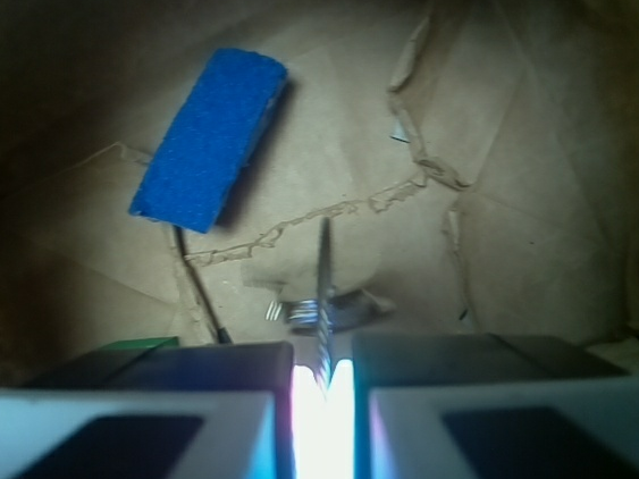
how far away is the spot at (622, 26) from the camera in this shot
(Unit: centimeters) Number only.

10.6

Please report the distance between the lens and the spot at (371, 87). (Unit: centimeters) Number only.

14.6

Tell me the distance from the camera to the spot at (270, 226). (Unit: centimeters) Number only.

15.2

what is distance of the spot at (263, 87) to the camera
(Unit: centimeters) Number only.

13.1

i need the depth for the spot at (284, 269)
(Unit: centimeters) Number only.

15.3

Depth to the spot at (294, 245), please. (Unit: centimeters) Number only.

15.2

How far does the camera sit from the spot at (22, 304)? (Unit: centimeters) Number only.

15.5

